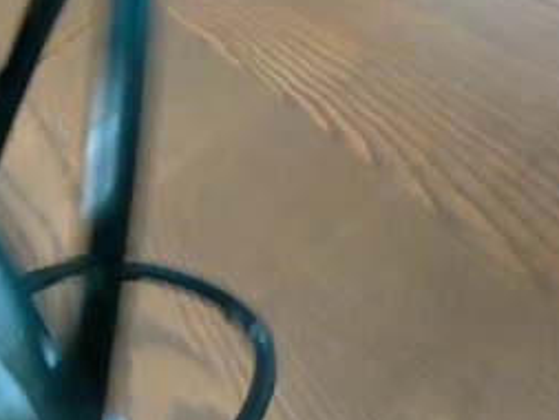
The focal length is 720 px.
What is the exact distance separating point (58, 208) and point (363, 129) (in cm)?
29.8

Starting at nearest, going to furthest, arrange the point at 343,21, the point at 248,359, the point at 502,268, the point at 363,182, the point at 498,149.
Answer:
1. the point at 502,268
2. the point at 248,359
3. the point at 498,149
4. the point at 363,182
5. the point at 343,21

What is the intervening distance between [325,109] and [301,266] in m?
0.163

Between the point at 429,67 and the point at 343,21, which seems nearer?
the point at 429,67

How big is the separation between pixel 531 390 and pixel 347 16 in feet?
1.390

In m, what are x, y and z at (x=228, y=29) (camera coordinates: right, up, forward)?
(-0.052, 0.186, 0.762)

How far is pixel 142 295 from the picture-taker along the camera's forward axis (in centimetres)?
54.9

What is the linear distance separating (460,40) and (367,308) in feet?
0.859

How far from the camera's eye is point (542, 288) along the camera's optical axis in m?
0.410

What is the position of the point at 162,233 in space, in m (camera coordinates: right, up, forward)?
(-0.095, -0.020, 0.589)

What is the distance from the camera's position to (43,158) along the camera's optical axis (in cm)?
74.8

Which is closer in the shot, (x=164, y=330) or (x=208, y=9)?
(x=164, y=330)

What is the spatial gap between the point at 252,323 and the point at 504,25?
0.316 m

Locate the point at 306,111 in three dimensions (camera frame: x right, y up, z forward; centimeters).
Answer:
(2.3, 8.2, 61.5)

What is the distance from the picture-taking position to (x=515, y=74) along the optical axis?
0.539 metres

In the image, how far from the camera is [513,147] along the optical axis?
49.1 centimetres

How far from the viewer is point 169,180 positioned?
63.1 centimetres

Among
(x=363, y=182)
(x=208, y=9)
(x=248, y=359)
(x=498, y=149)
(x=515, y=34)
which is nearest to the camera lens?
(x=248, y=359)

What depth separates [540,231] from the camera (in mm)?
437

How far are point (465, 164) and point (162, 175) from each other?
27.2 centimetres

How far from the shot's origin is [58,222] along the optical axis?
2.168 ft

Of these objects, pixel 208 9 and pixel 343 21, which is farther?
pixel 208 9

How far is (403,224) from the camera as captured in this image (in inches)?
19.16
